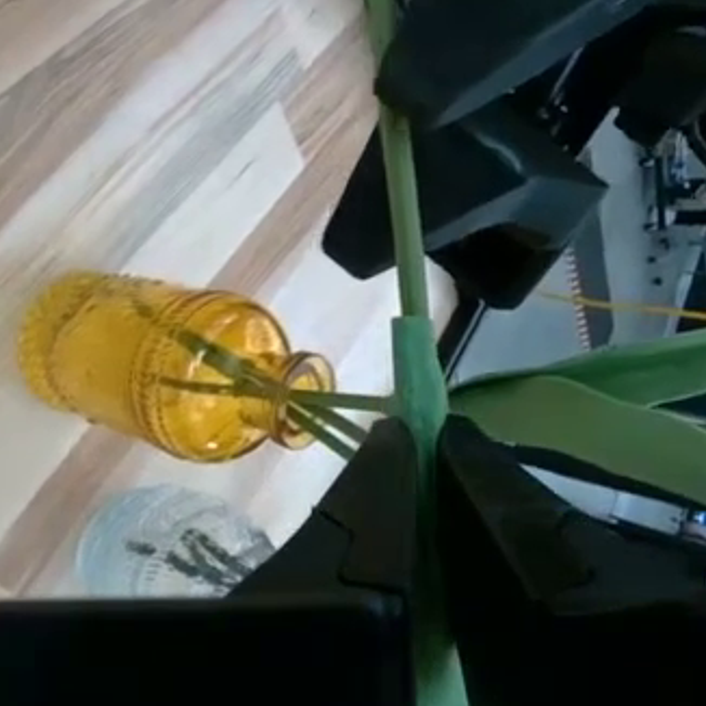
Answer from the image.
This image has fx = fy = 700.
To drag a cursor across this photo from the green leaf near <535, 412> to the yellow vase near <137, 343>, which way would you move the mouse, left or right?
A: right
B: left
B
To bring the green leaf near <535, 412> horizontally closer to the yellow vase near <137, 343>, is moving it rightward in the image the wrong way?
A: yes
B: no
A
